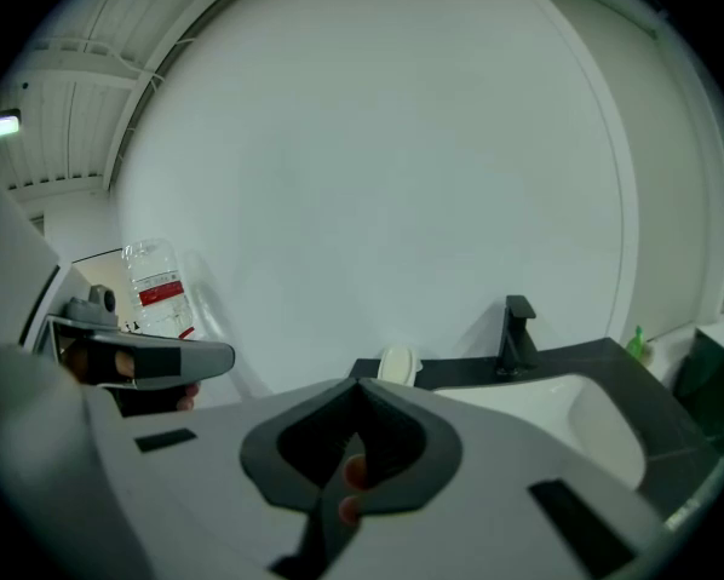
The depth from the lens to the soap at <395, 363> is 39.1 cm.
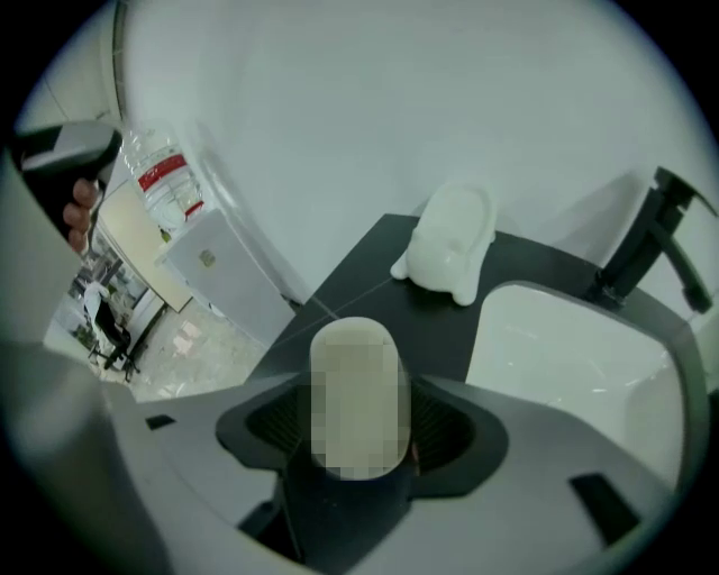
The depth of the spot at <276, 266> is 79.1 cm.
